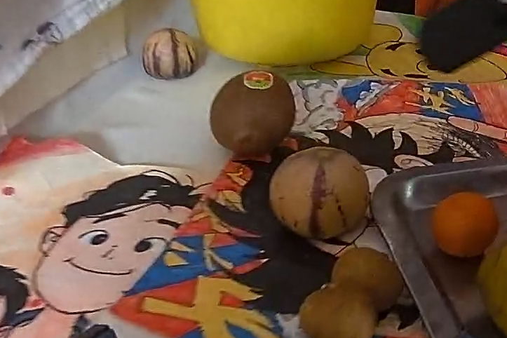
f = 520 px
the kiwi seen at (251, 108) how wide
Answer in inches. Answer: about 2.1in
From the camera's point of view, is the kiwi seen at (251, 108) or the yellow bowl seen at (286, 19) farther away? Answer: the yellow bowl
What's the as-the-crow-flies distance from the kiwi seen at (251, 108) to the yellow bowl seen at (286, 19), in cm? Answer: about 14.1cm
